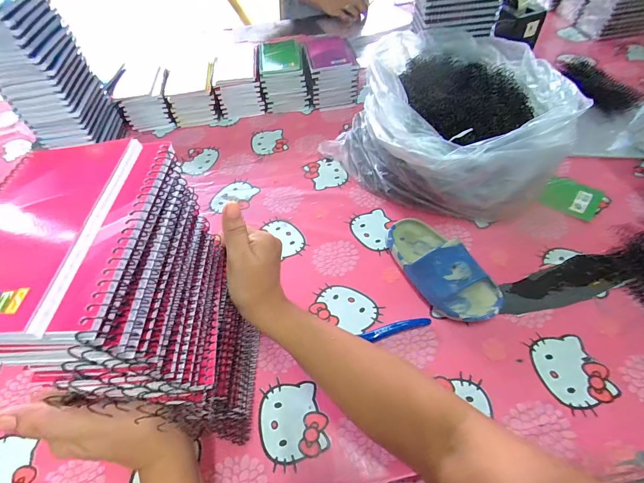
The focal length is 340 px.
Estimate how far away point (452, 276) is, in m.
0.418
